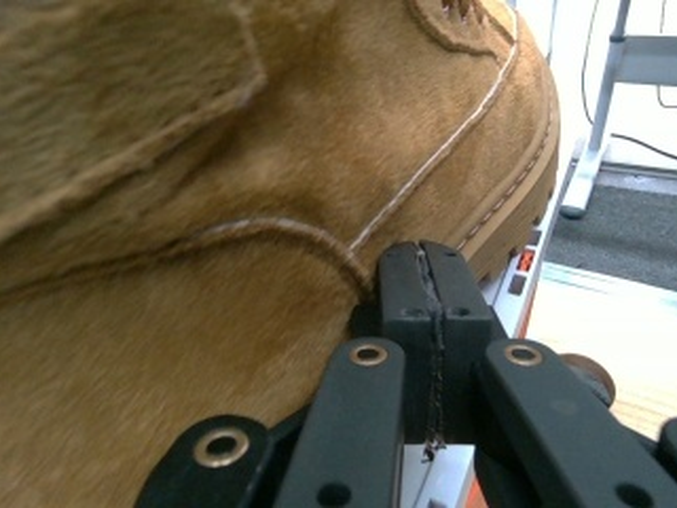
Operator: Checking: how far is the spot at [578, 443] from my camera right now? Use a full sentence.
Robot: The camera sees the spot at [578, 443] at a depth of 2.0 inches.
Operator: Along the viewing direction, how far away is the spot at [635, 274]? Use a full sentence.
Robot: The estimated depth of the spot at [635, 274] from the camera is 43.9 inches.
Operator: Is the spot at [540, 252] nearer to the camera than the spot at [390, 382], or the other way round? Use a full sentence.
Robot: Between the spot at [390, 382] and the spot at [540, 252], the lens is nearest to the spot at [390, 382].
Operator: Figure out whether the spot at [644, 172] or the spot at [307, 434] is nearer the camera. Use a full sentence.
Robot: Out of the spot at [307, 434] and the spot at [644, 172], closest to the camera is the spot at [307, 434].
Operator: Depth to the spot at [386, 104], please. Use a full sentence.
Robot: The distance from the camera to the spot at [386, 104] is 4.4 inches.
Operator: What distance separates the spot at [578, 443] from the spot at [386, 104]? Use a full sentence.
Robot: The straight-line distance between the spot at [578, 443] and the spot at [386, 104] is 3.4 inches.
